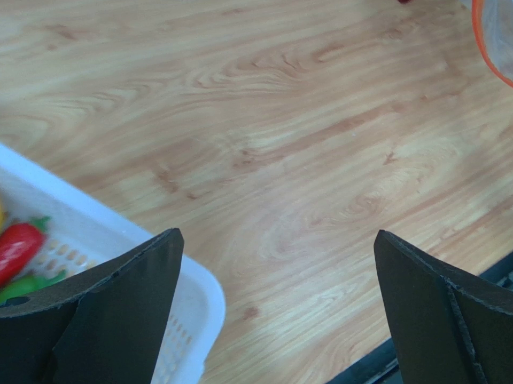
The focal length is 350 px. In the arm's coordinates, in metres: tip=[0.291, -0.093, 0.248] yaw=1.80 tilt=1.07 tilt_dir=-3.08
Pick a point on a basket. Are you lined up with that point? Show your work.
Basket: at (190, 276)
Where the gripper would land if it went straight down: (215, 247)
Error right in the image ≈ -0.029 m
Error up in the image ≈ -0.024 m
Image right, in the arm's axes = (cos(yaw), sin(yaw)) = (cos(1.80), sin(1.80)) = (-0.227, 0.974)
Image up, in the arm's axes = (-sin(yaw), cos(yaw)) = (-0.974, -0.227)
Move = error right * image right + error up * image up = -0.029 * (-0.227, 0.974) + (-0.024) * (-0.974, -0.227) = (0.030, -0.023) m
New position = tip + move = (0.291, -0.093) + (0.030, -0.023) = (0.321, -0.116) m
Length of the move = sqrt(0.030^2 + (-0.023)^2) = 0.038 m
Lined up (within 0.02 m)? 0.038 >= 0.02, so no
